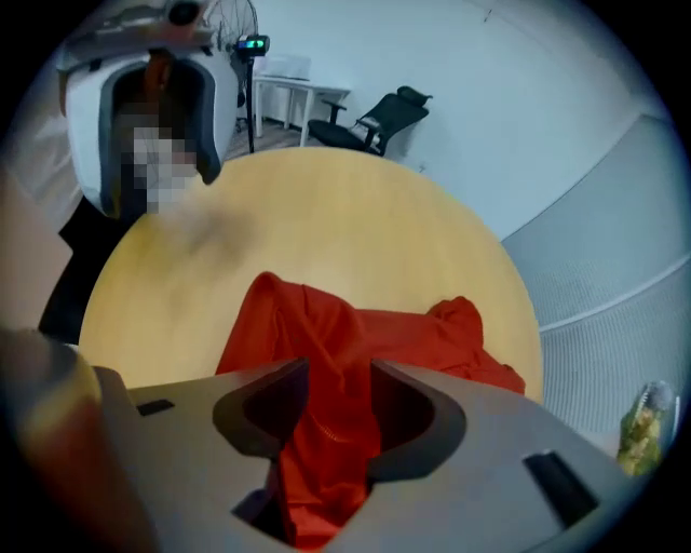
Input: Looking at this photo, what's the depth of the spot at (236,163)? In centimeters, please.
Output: 22.1 centimeters
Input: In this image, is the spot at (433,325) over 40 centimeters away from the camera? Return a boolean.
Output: False
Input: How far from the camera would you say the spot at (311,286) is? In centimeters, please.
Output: 17.2 centimeters
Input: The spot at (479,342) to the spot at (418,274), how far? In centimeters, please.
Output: 12.2 centimeters
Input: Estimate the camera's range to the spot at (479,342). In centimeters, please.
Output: 15.7 centimeters
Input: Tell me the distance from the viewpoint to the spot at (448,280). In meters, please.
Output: 0.237 meters
